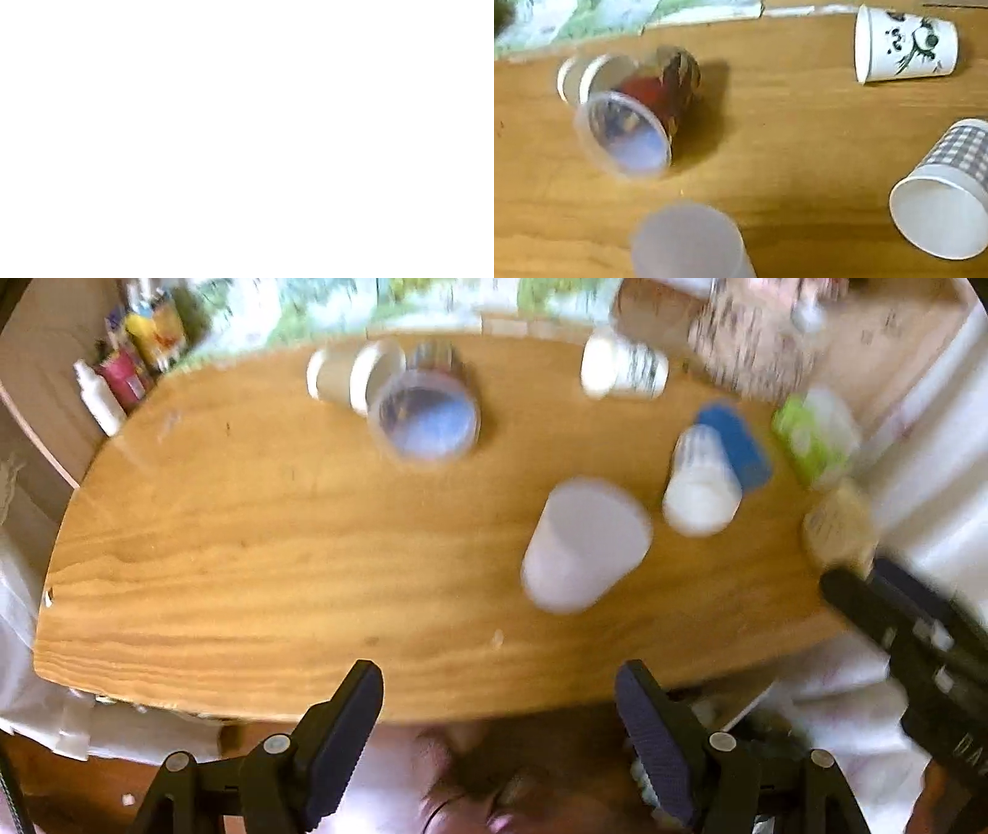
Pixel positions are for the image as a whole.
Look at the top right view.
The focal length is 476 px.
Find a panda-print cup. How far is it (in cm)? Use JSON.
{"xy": [904, 43], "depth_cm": 39.6}
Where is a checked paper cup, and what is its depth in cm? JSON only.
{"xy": [950, 191], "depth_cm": 29.0}
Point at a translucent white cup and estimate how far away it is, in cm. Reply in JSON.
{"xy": [699, 272], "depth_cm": 23.6}
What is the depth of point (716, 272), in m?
0.235
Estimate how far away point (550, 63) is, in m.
0.539
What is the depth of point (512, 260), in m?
0.356
